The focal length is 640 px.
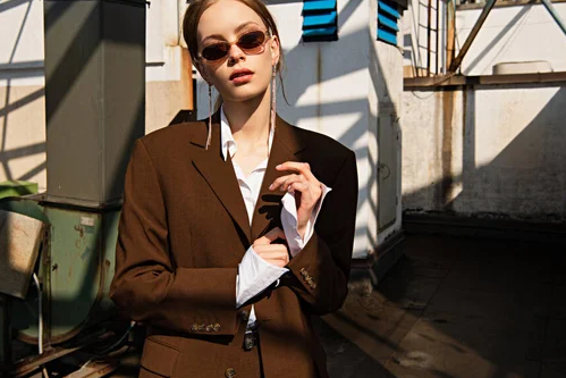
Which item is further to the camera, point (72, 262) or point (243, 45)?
point (72, 262)

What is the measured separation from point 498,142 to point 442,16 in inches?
219

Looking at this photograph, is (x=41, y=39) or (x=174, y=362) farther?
(x=41, y=39)

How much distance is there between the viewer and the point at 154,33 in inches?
400

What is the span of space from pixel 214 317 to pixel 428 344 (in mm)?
4461

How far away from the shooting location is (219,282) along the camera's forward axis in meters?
1.71

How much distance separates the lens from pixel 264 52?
5.94ft

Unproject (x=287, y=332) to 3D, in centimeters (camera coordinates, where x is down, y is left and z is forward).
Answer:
(40, -1, 181)

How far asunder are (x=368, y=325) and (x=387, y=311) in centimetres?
48

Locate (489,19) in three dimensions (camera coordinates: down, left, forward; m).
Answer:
(-3.95, -4.82, 15.04)

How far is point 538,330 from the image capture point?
6114 mm

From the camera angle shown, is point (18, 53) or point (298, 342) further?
point (18, 53)

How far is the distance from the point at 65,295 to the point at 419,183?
7319 mm

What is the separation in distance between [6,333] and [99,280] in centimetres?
72

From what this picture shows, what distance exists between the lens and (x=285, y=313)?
5.96ft

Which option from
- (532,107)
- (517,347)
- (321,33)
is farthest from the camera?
(532,107)

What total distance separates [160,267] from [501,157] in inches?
365

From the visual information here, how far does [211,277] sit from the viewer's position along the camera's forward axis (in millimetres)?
1718

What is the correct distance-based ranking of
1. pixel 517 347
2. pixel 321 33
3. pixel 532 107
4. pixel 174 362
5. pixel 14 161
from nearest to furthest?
pixel 174 362, pixel 517 347, pixel 321 33, pixel 532 107, pixel 14 161

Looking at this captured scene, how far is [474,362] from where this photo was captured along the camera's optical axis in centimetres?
538

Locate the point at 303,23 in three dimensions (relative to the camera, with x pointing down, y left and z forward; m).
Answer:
(-1.83, -0.23, 7.08)

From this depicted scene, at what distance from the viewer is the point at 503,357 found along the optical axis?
5.49m

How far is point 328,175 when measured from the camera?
75.2 inches
